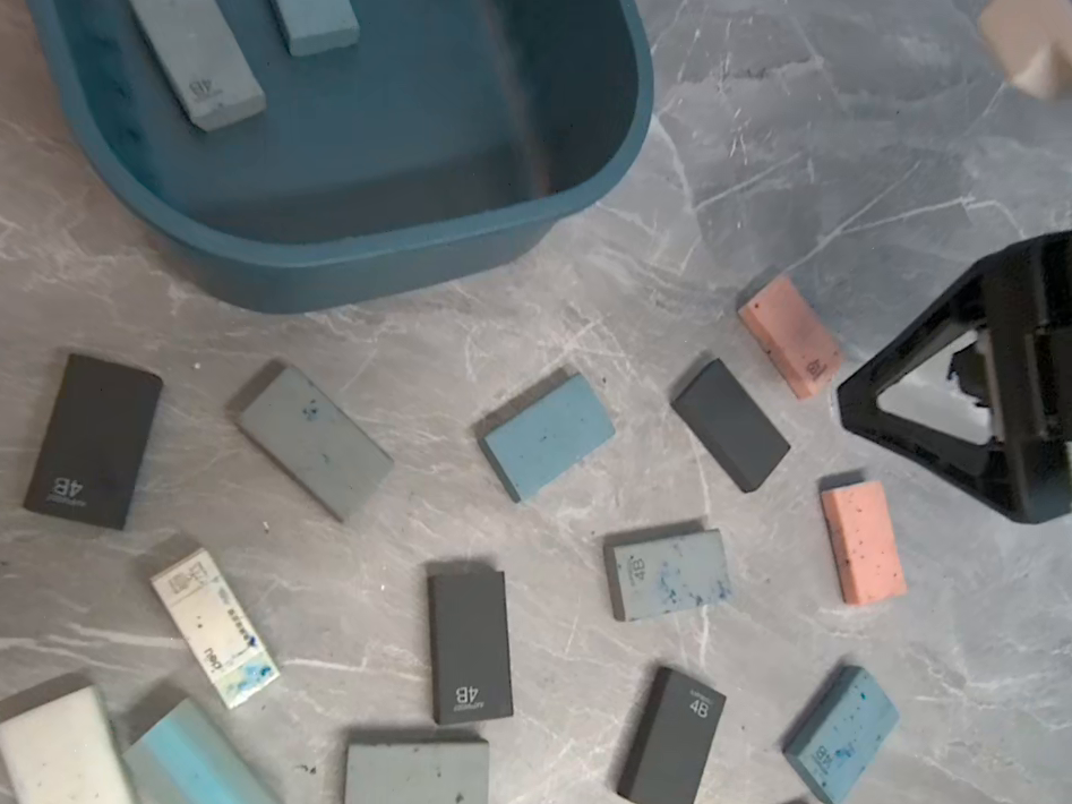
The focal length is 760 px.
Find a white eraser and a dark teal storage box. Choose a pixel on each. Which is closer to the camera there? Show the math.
White eraser: at (67, 784), depth ≈ 20.6 cm
Dark teal storage box: at (429, 142), depth ≈ 27.7 cm
Comparison: 20.6 < 27.7
Answer: white eraser
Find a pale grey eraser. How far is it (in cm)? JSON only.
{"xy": [173, 5], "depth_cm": 24.6}
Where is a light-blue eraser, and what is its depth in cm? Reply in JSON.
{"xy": [196, 778], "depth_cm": 21.2}
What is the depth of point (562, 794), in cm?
25.8
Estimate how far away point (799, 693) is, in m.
0.294
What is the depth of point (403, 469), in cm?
25.9
